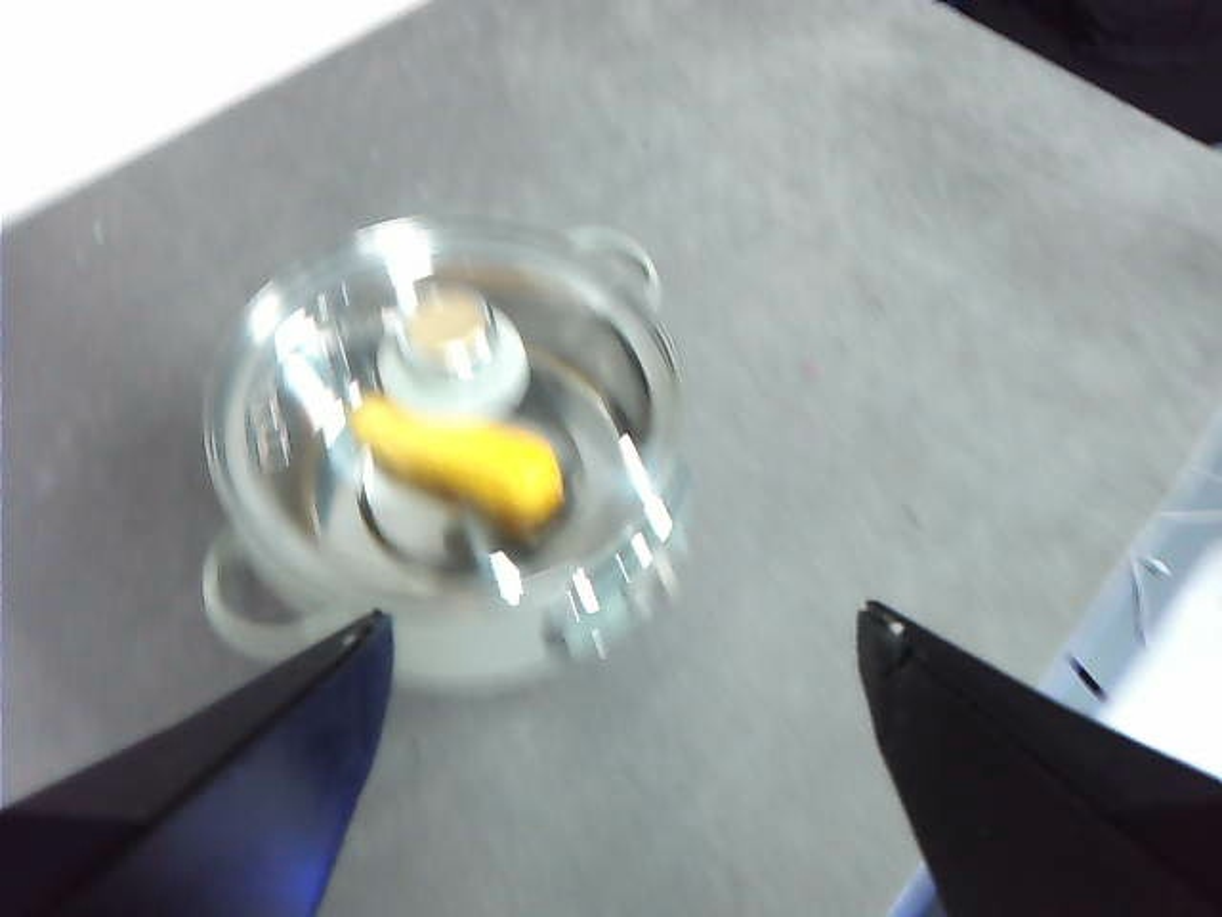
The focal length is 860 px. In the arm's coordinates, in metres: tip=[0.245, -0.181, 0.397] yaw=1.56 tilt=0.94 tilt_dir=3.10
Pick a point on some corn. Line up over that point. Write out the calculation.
Corn: pixel (468, 459)
Where the gripper would land: (602, 914)
Error right in the picture ≈ -0.078 m
Error up in the picture ≈ 0.217 m
Picture right, in the arm's axes = (cos(yaw), sin(yaw)) = (cos(1.56), sin(1.56)) = (0.011, 1.000)
Picture up, in the arm's axes = (-sin(yaw), cos(yaw)) = (-1.000, 0.011)
Move = error right × picture right + error up × picture up = -0.078 × (0.011, 1.000) + 0.217 × (-1.000, 0.011) = (-0.218, -0.076) m
Target = tip + move = (0.245, -0.181) + (-0.218, -0.076) = (0.027, -0.257) m
Length of the move = √((-0.218)² + (-0.076)²) = 0.231 m
Already lined up (within 0.02 m)? 0.231 ≥ 0.02, so no
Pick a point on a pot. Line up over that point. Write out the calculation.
Pot: pixel (457, 650)
Where the gripper would land: (602, 914)
Error right in the picture ≈ -0.074 m
Error up in the picture ≈ 0.108 m
Picture right, in the arm's axes = (cos(yaw), sin(yaw)) = (cos(1.56), sin(1.56)) = (0.011, 1.000)
Picture up, in the arm's axes = (-sin(yaw), cos(yaw)) = (-1.000, 0.011)
Move = error right × picture right + error up × picture up = -0.074 × (0.011, 1.000) + 0.108 × (-1.000, 0.011) = (-0.109, -0.073) m
Target = tip + move = (0.245, -0.181) + (-0.109, -0.073) = (0.136, -0.254) m
Length of the move = √((-0.109)² + (-0.073)²) = 0.131 m
Already lined up (within 0.02 m)? 0.131 ≥ 0.02, so no
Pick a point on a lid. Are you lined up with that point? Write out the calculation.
Lid: pixel (289, 381)
Where the gripper would land: (602, 914)
Error right in the picture ≈ -0.168 m
Error up in the picture ≈ 0.235 m
Picture right, in the arm's axes = (cos(yaw), sin(yaw)) = (cos(1.56), sin(1.56)) = (0.011, 1.000)
Picture up, in the arm's axes = (-sin(yaw), cos(yaw)) = (-1.000, 0.011)
Move = error right × picture right + error up × picture up = -0.168 × (0.011, 1.000) + 0.235 × (-1.000, 0.011) = (-0.237, -0.165) m
Target = tip + move = (0.245, -0.181) + (-0.237, -0.165) = (0.008, -0.346) m
Length of the move = √((-0.237)² + (-0.165)²) = 0.289 m
Lined up (within 0.02 m)? 0.289 ≥ 0.02, so no
